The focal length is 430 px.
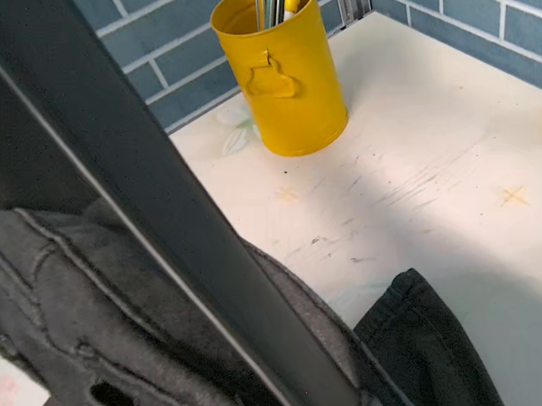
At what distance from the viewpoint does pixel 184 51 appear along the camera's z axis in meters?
0.544

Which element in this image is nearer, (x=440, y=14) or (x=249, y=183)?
(x=249, y=183)

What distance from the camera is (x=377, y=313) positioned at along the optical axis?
0.282 metres

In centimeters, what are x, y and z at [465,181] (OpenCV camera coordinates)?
(15.9, -1.7, 33.2)

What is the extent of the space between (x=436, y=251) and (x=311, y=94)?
17.4 centimetres

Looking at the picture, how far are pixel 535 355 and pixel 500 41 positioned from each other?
0.341m

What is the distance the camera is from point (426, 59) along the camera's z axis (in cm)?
44.1

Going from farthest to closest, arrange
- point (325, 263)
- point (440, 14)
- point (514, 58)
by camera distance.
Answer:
point (440, 14) → point (514, 58) → point (325, 263)

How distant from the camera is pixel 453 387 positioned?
232 mm

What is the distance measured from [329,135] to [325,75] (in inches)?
1.96

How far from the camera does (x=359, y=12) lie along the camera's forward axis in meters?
0.602

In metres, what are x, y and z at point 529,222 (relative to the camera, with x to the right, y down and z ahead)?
(0.191, 0.013, 0.289)

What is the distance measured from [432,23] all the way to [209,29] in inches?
10.40

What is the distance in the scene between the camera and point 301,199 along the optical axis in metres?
0.380

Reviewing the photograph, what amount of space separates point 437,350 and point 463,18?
380 mm

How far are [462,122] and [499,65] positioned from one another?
139 mm

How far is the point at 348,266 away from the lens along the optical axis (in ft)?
1.049

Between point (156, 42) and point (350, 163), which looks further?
point (156, 42)

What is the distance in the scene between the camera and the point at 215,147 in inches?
18.14

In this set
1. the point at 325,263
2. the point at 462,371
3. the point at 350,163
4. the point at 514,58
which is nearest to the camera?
the point at 462,371

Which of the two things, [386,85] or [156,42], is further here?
[156,42]

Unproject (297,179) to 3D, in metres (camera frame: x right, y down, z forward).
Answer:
(0.027, -0.019, 0.397)

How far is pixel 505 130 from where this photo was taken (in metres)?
0.350
